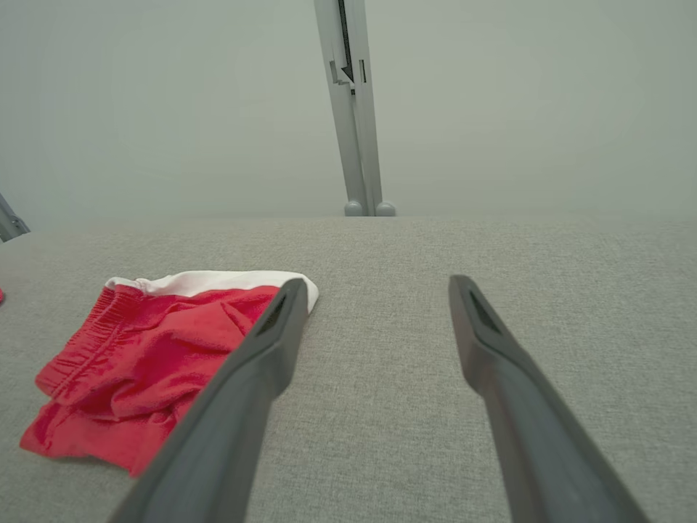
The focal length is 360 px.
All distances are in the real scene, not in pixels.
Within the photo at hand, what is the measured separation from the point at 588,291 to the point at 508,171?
0.411 m

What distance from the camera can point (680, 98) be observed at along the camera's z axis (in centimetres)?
50.0

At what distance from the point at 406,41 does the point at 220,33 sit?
322mm

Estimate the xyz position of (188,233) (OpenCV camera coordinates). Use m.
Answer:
(-0.200, -0.035, 0.460)

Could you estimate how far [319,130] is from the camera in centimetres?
68.1

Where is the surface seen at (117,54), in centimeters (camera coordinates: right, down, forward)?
(-43.7, -39.4, 68.4)

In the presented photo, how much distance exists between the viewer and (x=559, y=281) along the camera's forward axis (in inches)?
11.47

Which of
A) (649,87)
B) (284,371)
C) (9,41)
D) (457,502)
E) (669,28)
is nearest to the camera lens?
(284,371)

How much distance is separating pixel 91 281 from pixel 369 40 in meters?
0.516

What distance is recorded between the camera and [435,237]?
0.375 m

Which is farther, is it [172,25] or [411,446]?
[172,25]

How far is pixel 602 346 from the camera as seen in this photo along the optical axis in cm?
23.4

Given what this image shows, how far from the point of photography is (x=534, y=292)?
28.4 centimetres

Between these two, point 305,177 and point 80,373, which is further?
point 305,177

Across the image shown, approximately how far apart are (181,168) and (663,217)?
851mm

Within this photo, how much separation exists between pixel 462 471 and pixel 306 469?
0.085 metres

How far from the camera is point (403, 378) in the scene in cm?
23.6

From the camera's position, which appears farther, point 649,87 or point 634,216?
point 649,87

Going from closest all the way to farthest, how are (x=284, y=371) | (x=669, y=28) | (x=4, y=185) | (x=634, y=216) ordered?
(x=284, y=371) → (x=634, y=216) → (x=669, y=28) → (x=4, y=185)

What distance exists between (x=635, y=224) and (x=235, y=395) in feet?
1.410

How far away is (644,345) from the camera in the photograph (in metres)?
0.229

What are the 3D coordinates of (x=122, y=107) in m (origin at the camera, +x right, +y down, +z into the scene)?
(-0.466, -0.317, 0.751)

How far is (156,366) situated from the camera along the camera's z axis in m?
0.213
